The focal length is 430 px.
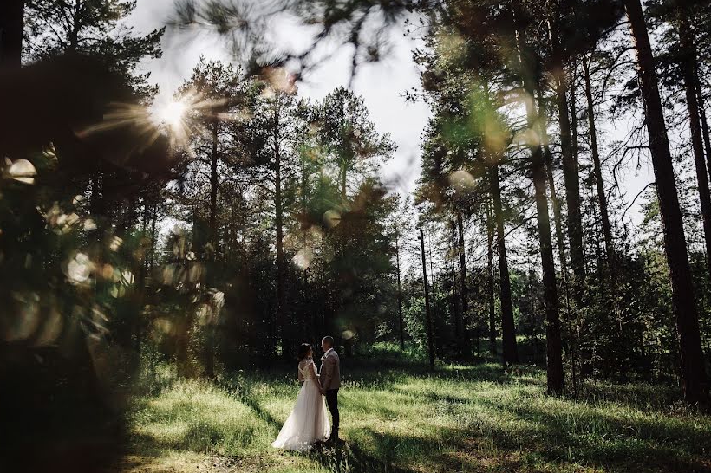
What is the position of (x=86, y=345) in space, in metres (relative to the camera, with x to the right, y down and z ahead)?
(-4.90, 1.98, 8.02)

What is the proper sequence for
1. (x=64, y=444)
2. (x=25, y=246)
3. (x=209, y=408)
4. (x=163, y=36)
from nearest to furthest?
(x=163, y=36), (x=25, y=246), (x=64, y=444), (x=209, y=408)

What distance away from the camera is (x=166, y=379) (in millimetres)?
18969

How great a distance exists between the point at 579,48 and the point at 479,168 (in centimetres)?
342

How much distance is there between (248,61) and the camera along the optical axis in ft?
12.7

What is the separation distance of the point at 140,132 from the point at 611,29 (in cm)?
1250

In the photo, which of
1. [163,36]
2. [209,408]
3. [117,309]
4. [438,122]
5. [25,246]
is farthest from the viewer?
[438,122]

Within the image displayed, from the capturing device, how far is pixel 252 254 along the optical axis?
29.4 metres

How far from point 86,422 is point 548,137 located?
1391cm

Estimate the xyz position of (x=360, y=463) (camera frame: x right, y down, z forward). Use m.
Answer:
(0.08, 3.71, 7.03)

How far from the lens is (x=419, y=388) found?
15.4 meters

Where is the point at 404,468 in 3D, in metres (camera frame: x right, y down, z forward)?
(0.77, 3.63, 6.72)

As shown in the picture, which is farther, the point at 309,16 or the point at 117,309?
the point at 117,309

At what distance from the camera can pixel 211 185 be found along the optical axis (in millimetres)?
20478

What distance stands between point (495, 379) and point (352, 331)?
11512 mm

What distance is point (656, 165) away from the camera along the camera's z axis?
886 cm

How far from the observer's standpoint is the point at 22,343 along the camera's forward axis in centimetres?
564

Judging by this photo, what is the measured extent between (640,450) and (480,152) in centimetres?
727

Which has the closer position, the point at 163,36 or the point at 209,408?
the point at 163,36

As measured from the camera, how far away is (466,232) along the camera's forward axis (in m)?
10.9

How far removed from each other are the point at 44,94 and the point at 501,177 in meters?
11.0

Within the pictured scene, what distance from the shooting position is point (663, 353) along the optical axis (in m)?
13.6

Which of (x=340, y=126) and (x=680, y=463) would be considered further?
(x=340, y=126)
